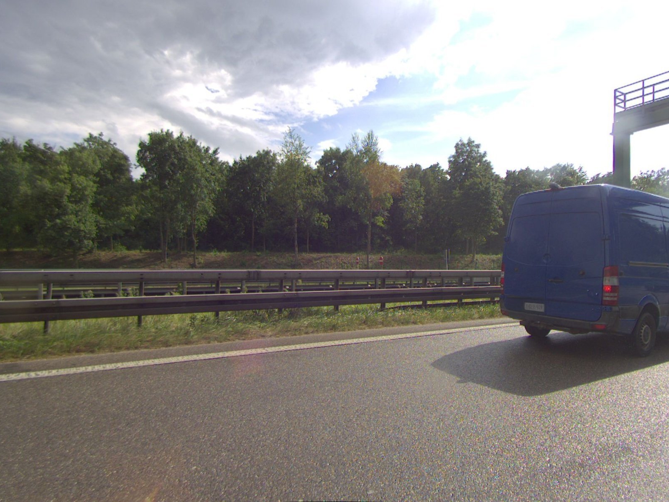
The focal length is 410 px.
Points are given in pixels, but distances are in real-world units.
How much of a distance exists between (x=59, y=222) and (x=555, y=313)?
4436 centimetres

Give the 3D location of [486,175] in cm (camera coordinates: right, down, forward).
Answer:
(2424, -1165, 6581)

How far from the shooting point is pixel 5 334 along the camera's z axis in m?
6.38

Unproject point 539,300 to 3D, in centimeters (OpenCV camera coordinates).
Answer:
(318, 74, 638)

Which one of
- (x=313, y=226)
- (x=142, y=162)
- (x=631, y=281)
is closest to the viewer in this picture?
(x=631, y=281)

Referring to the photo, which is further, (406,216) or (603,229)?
(406,216)

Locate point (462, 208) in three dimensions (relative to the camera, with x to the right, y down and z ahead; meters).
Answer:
(17.38, -5.58, 55.82)

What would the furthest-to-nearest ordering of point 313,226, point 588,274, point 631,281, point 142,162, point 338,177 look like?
point 338,177 > point 313,226 > point 142,162 > point 631,281 > point 588,274

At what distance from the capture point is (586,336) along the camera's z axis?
581cm

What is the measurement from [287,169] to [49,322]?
151 ft

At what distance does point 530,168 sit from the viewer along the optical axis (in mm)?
79486

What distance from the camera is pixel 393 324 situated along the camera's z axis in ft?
28.8

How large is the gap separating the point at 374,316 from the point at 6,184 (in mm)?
52942

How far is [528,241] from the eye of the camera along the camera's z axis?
21.6 ft

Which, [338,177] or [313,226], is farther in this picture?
[338,177]

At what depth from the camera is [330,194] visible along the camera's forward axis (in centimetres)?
6528

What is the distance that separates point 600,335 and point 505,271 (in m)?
1.60

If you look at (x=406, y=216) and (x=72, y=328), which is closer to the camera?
(x=72, y=328)

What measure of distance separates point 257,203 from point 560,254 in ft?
209

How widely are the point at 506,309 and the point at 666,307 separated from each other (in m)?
2.69

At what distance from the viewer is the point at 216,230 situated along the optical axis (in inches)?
3146

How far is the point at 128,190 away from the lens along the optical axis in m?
47.6

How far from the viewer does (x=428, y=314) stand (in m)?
9.56
